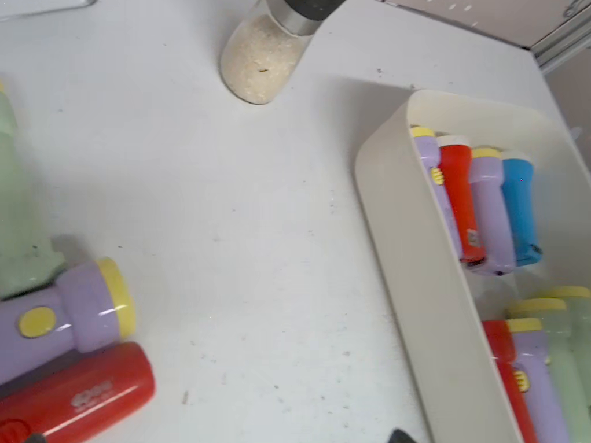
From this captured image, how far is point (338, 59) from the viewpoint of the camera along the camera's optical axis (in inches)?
18.08

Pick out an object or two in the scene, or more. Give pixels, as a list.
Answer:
- red flashlight (17, 427)

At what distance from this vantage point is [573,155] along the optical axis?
0.48 meters

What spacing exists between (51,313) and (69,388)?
0.117 ft

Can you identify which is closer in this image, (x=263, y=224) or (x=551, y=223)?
(x=263, y=224)

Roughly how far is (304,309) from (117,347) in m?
0.15

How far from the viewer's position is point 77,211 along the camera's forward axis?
0.779 ft

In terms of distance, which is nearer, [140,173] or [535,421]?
[140,173]

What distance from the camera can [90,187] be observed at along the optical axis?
24.8 centimetres

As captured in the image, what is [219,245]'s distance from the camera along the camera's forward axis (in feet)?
0.95

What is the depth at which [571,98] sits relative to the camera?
0.79 m

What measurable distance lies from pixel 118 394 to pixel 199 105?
0.745 feet

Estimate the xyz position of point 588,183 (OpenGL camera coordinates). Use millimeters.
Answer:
(293, 36, -474)

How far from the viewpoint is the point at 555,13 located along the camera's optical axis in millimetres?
744

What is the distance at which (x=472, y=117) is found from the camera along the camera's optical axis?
43.7 centimetres

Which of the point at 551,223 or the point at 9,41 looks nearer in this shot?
the point at 9,41

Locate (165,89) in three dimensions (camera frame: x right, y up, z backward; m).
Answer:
(-0.109, 0.104, -0.313)

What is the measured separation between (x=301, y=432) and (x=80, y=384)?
16.0 centimetres
